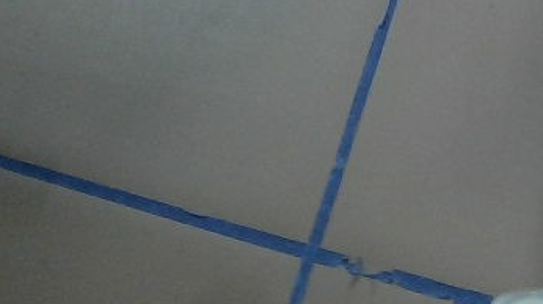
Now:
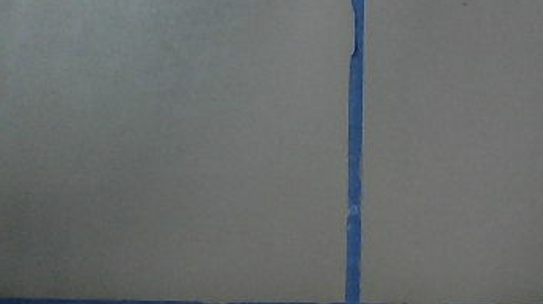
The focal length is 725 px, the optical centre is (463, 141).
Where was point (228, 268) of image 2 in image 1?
[214, 185]
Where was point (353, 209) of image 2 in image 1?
[339, 162]
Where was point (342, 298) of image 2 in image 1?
[306, 239]
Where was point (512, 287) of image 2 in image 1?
[458, 270]
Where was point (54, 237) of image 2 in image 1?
[71, 116]
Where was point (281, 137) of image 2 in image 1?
[296, 81]
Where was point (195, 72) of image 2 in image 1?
[238, 4]
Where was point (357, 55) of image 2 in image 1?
[384, 27]
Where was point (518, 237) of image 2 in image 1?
[477, 227]
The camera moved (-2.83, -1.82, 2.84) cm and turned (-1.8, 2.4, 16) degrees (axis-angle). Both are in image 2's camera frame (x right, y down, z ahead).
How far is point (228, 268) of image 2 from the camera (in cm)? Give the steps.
In image 1: (214, 185)
Lens distortion: small
Corrected for the turn = (214, 185) rotated by (1.8, -2.4, -16) degrees = (200, 235)
Disparity in y = 235 − 268 = -33 px
Pixels from centre = 235 − 141 = 94 px
Depth = (focal length × move down − pixels from centre × move ahead) / disparity = (725 × (-1.82) − 94 × 2.84) / (-33) = (-1319.5 − 266.96) / (-33) = -1586.46 / (-33) = 48.1 cm
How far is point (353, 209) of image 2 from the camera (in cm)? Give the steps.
In image 1: (339, 162)
Lens distortion: small
Corrected for the turn = (339, 162) rotated by (1.8, -2.4, -16) degrees = (316, 177)
Disparity in x = 316 − 353 = -37 px
Pixels from centre = 316 − 463 = -147 px
Depth = (focal length × move right − pixels from centre × move ahead) / disparity = (725 × (-2.83) − (-147) × 2.84) / (-37) = (-2051.75 − (-417.48)) / (-37) = -1634.27 / (-37) = 44.2 cm
